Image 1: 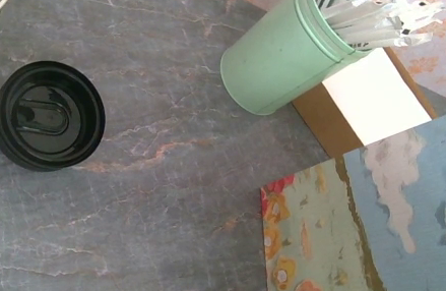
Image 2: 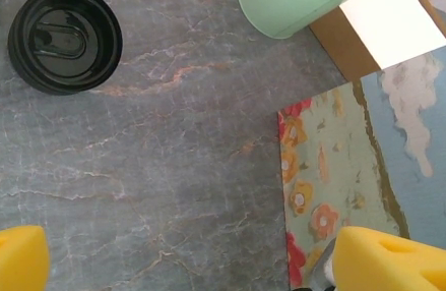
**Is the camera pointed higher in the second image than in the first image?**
No.

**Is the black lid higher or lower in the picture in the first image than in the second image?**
Lower.

